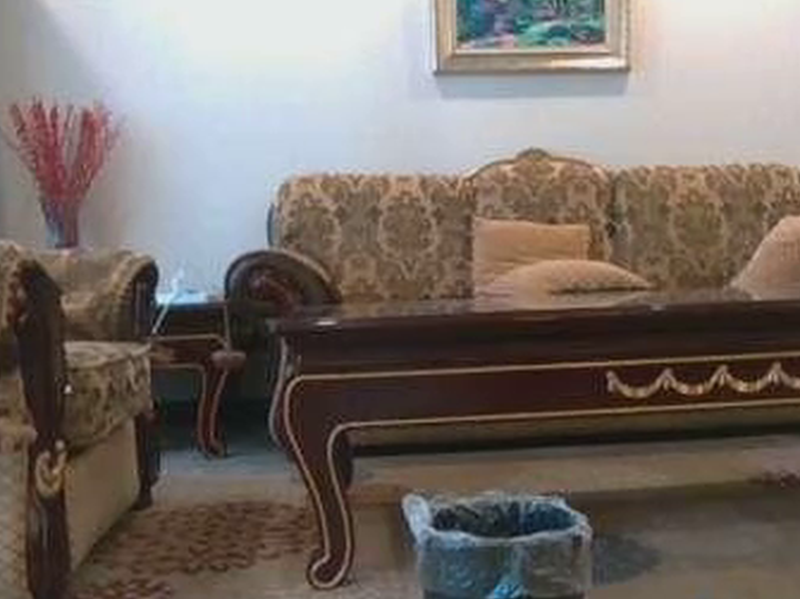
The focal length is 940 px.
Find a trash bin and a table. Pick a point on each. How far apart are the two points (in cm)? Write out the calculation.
Trash bin: pixel (500, 583), depth ≈ 116.6 cm
Table: pixel (705, 335), depth ≈ 180.1 cm
Difference across the image ≈ 57.1 cm
Depth difference = 180.1 − 116.6 = 63.5 cm
Distance = √(difference across the image² + depth difference²) = √(57.1² + 63.5²) = 85.4 cm
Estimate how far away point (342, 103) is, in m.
3.774
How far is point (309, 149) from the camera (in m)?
3.786
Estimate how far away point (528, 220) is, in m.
3.589
